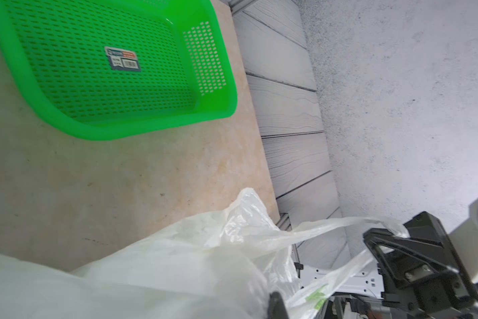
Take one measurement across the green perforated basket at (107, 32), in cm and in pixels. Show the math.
Physical size ≈ 36.2 cm
Opposite edges: (0, 47), (225, 47)
Size in pixels = 225 − 0 = 225 px
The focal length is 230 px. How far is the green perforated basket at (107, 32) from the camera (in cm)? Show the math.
Depth = focal length × physical size / size in pixels = 230 × 36.2 / 225 = 37.0 cm
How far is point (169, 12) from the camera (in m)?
0.475
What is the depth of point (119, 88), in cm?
38.0
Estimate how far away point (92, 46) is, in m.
0.354
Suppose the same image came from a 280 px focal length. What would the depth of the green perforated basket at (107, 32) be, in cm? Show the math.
Depth = focal length × physical size / size in pixels = 280 × 36.2 / 225 = 45.0 cm
